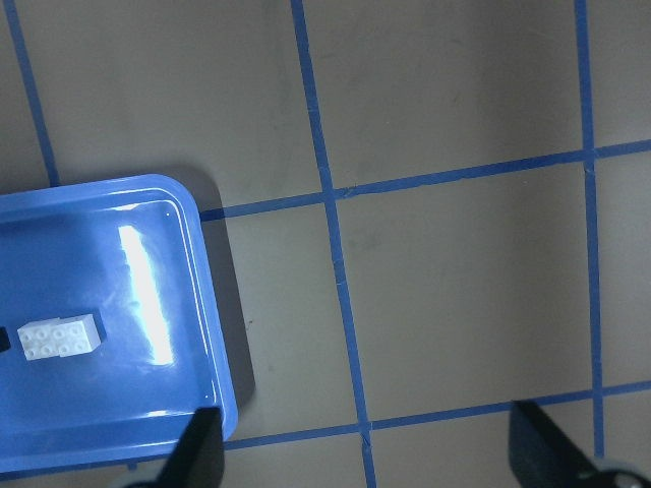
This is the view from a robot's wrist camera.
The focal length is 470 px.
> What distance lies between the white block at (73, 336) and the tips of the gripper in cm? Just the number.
37.6
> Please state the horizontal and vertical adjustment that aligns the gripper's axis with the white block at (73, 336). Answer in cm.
25.0 to the left, 5.9 down
